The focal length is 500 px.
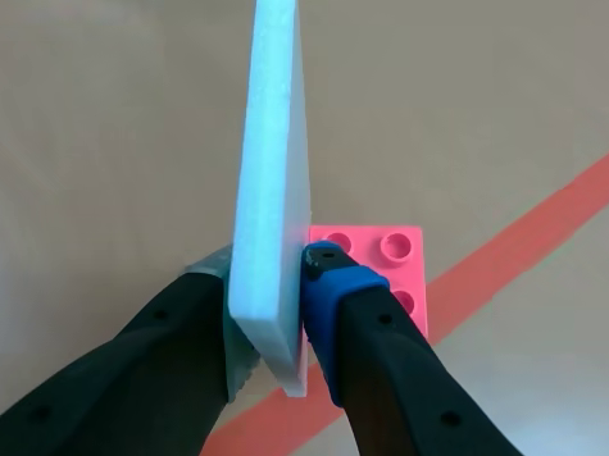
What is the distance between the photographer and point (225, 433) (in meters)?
0.177

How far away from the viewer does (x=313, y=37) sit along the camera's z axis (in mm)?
290

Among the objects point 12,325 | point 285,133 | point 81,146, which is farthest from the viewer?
point 81,146

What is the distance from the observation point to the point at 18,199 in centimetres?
21.9

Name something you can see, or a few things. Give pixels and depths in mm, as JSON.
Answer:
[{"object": "leaf card", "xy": [271, 173], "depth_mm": 80}]

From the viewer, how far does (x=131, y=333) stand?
0.285 ft

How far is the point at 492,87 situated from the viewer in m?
0.284

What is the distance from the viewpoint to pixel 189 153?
240 mm

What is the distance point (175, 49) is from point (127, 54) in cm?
2.4

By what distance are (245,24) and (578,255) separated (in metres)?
0.217

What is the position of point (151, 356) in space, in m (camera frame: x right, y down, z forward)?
(-0.024, 0.021, 0.081)

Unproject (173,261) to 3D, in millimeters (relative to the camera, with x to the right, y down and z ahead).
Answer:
(-54, 14, 210)

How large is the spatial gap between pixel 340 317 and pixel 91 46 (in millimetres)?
235

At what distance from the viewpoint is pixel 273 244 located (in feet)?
0.251

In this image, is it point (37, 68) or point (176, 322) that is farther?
point (37, 68)

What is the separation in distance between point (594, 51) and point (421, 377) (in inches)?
12.74

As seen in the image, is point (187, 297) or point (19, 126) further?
point (19, 126)

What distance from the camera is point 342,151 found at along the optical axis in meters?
0.249
